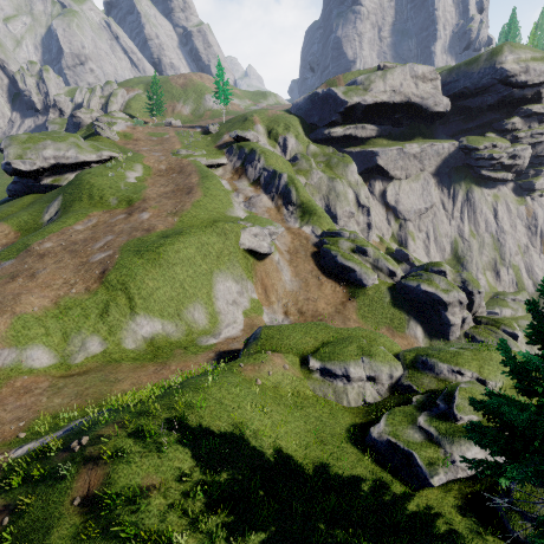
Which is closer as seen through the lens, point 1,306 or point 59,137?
point 1,306

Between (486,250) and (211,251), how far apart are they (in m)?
54.7

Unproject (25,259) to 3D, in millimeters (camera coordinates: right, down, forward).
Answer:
(-19922, -1058, 30897)

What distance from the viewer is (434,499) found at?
15024 millimetres

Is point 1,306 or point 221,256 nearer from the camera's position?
point 1,306

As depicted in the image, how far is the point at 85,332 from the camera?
1005 inches

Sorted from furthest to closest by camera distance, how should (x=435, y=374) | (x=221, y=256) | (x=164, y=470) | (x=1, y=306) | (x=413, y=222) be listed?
(x=413, y=222)
(x=221, y=256)
(x=1, y=306)
(x=435, y=374)
(x=164, y=470)

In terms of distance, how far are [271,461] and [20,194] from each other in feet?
173

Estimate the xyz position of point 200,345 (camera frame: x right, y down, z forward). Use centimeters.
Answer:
(-506, 519, 2710)

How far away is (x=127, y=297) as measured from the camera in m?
27.4

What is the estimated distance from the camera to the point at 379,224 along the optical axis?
6394 centimetres

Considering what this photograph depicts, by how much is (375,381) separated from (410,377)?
1.89 m

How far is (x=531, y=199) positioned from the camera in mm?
69504

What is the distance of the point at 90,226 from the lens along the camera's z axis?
35947 millimetres

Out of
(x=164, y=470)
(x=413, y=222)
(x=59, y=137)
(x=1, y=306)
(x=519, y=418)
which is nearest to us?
(x=519, y=418)

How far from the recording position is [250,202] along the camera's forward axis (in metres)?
46.2

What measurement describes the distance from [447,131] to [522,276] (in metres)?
30.3

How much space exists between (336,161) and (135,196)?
109 ft

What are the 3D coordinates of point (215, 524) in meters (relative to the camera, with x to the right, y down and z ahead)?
(-1.81, 8.13, 12.58)

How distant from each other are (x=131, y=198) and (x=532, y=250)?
67.3 m

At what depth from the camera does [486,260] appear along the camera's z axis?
65257 millimetres

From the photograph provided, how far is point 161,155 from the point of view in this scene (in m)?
52.2

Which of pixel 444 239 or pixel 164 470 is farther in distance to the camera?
pixel 444 239
